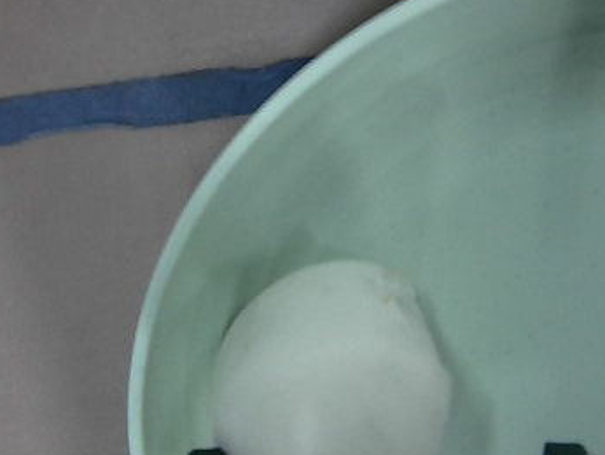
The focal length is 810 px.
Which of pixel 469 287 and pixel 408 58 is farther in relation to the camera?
pixel 469 287

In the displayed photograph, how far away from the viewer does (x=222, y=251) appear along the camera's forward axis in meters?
0.153

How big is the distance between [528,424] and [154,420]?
8.0cm

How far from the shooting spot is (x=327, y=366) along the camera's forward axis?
14.6 centimetres

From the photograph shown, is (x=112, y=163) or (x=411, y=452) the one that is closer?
(x=411, y=452)

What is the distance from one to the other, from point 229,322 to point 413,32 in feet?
0.228

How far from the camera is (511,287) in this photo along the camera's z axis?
165 millimetres

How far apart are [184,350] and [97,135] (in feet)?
0.159

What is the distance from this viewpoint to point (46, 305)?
0.186 m

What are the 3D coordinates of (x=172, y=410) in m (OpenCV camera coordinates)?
(-0.026, 0.037, 0.164)

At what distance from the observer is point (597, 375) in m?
0.171

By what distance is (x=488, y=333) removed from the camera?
17.0 cm

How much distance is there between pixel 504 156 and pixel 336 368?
0.169ft

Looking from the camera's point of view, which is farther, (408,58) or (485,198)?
(485,198)

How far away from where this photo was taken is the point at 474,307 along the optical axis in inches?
6.60

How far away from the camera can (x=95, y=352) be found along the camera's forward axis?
0.189 metres

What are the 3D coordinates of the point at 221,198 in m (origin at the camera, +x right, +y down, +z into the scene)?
(-0.014, -0.005, 0.143)

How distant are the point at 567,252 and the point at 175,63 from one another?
8.7 centimetres

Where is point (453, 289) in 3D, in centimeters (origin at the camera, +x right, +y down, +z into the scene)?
(3.1, 1.3, 16.7)

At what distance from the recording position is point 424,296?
0.168 metres
